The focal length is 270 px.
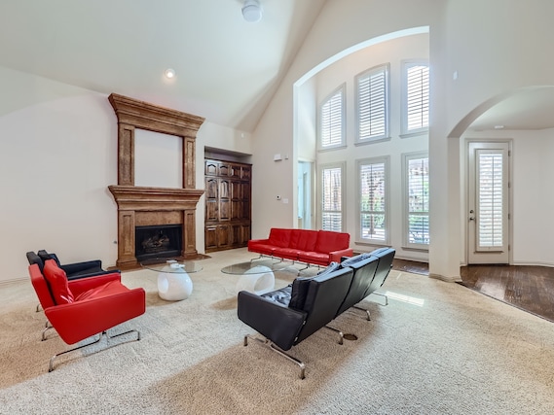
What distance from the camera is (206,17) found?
16.2ft

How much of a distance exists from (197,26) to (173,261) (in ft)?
14.2

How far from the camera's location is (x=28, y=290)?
398 cm

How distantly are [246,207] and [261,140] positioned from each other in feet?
6.59

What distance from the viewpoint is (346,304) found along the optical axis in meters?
2.77

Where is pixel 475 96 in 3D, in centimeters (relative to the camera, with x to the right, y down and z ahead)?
(272, -153, 386)

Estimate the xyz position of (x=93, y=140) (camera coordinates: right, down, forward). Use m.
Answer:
(-3.57, -1.31, 5.10)

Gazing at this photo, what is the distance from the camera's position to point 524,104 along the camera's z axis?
13.5ft

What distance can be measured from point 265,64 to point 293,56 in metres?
0.87

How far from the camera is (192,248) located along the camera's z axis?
21.6ft

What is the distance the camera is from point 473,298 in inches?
153

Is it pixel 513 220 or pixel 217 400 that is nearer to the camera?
pixel 217 400

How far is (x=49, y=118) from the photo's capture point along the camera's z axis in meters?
4.59

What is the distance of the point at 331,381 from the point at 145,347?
5.58 feet

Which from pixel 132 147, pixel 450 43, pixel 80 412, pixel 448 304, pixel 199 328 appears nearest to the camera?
pixel 80 412

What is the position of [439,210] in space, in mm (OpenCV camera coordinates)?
(2794, 49, 4806)

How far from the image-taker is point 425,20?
4.83m

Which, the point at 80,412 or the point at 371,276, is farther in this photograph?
the point at 371,276

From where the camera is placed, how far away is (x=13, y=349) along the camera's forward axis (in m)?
2.41

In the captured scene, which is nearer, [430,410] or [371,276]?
[430,410]

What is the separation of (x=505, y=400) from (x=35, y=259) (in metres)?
4.21

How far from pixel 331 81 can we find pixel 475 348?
7.39 metres

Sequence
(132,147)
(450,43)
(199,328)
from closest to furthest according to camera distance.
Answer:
(199,328)
(450,43)
(132,147)
